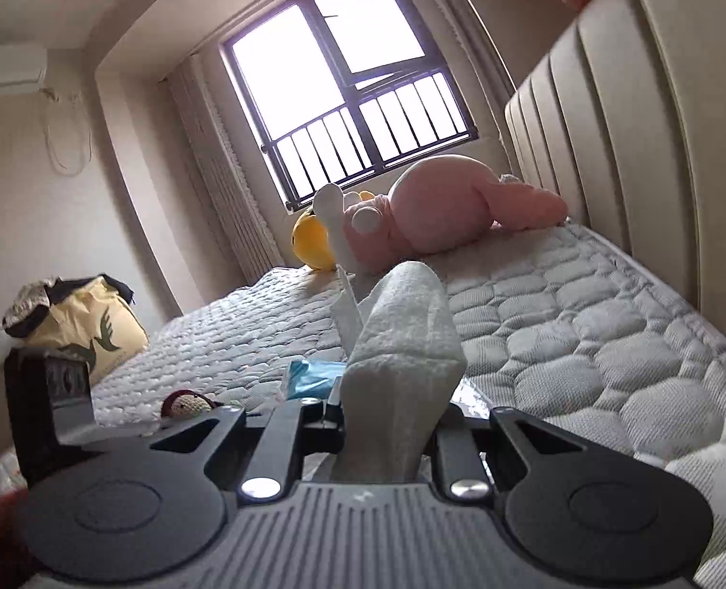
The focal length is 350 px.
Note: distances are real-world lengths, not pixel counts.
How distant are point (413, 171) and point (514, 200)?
21.1 centimetres

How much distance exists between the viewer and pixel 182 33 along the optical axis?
5.590ft

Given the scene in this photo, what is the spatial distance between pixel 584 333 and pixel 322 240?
0.820m

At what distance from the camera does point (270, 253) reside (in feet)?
7.867

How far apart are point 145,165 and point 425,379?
244.8cm

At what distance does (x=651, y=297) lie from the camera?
266 mm

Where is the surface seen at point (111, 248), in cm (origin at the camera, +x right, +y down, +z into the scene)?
(-142.4, -26.7, 163.0)

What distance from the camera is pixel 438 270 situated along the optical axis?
0.644 meters

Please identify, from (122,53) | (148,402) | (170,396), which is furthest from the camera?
(122,53)

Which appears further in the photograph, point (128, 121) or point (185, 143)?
point (185, 143)

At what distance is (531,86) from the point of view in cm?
63.7

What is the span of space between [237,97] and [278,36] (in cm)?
54.5

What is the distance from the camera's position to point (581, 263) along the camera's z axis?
1.331 ft

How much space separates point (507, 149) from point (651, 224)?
164.3 centimetres

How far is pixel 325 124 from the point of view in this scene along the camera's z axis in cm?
216.4

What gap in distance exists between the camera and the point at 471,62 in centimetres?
160.0

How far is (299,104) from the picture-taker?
2.163 meters

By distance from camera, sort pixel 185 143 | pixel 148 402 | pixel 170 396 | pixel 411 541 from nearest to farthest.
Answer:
pixel 411 541, pixel 170 396, pixel 148 402, pixel 185 143

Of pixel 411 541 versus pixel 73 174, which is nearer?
pixel 411 541

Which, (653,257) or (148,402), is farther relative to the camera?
(148,402)

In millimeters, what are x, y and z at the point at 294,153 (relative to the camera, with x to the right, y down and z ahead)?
(-476, -978, 2295)

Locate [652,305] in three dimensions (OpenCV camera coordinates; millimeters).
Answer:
(276, 9, 255)

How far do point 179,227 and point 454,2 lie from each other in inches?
87.54
